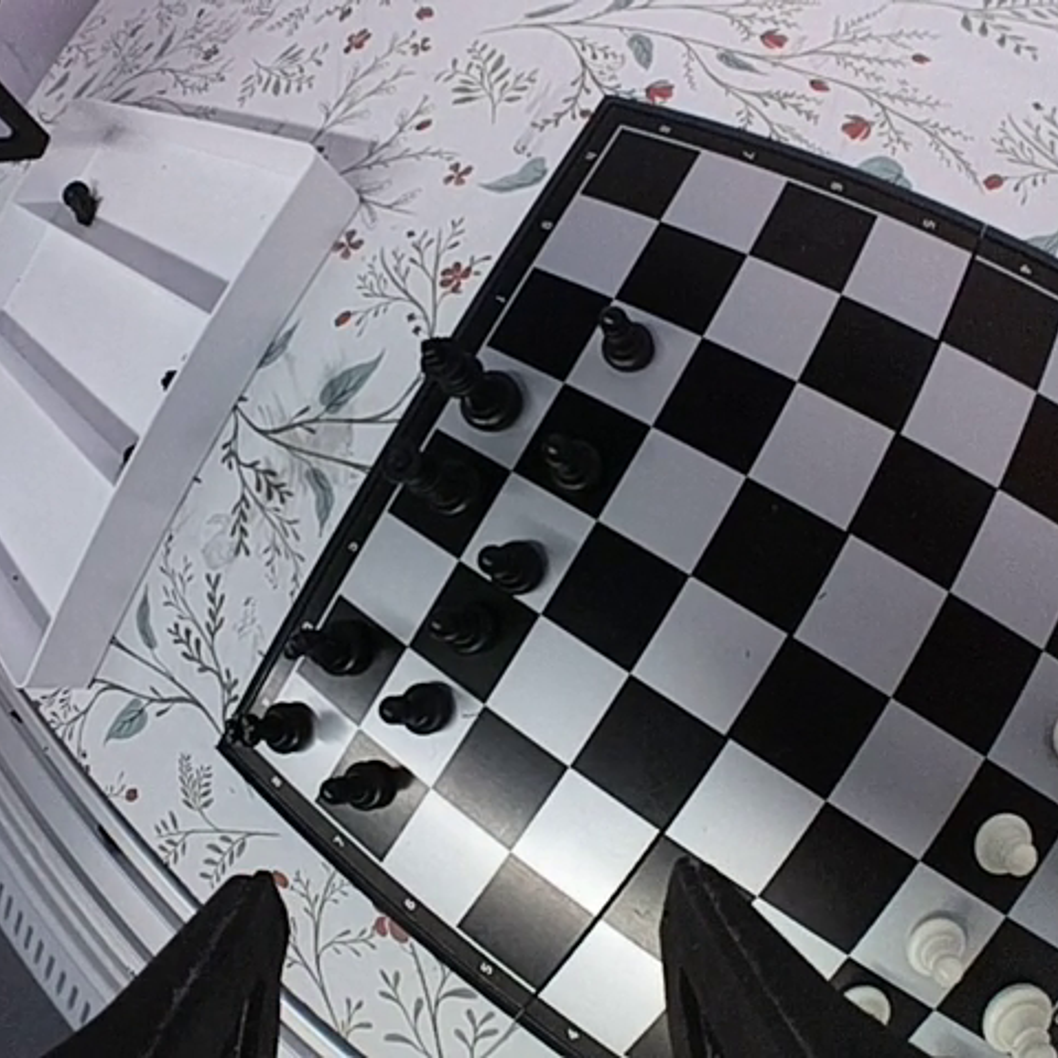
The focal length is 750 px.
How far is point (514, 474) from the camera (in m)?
0.227
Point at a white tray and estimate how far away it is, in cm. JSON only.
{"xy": [38, 391], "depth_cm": 36.9}
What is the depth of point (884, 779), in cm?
16.5
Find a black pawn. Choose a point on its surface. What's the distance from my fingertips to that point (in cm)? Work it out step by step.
Where the fingertips would meet: at (469, 909), depth ≈ 9.3 cm
Black pawn: at (629, 347), depth ≈ 21.5 cm
Forward = object depth − fingertip depth = 21.5 − 9.3 = 12.2 cm
Right of the fingertips ≈ 4.9 cm
Down from the fingertips ≈ -10.5 cm
Total distance = √(forward² + right² + down²) = √(12.2² + 4.9² + (-10.5)²) = 16.8 cm
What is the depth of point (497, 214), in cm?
27.0
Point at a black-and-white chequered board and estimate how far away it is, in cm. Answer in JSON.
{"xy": [796, 655], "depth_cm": 18.2}
